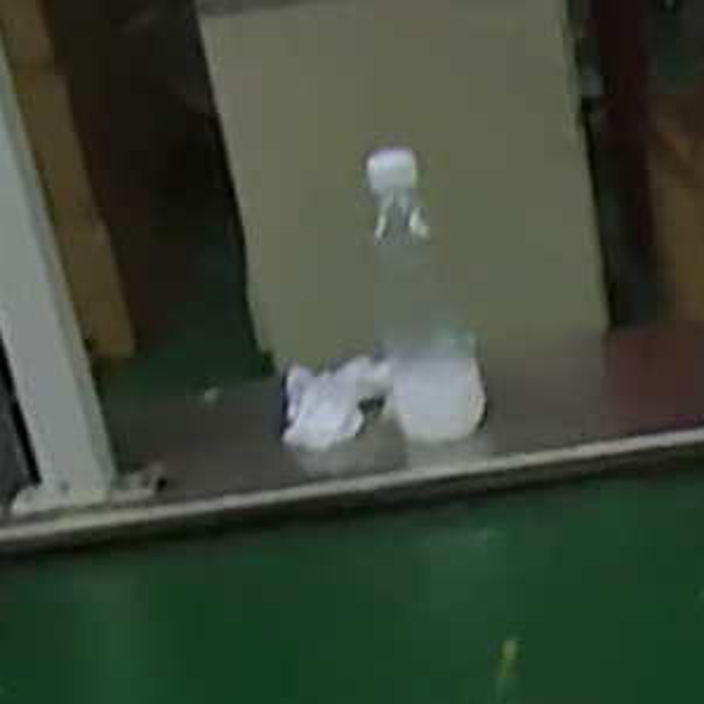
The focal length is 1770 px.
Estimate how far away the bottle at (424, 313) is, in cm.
121.6
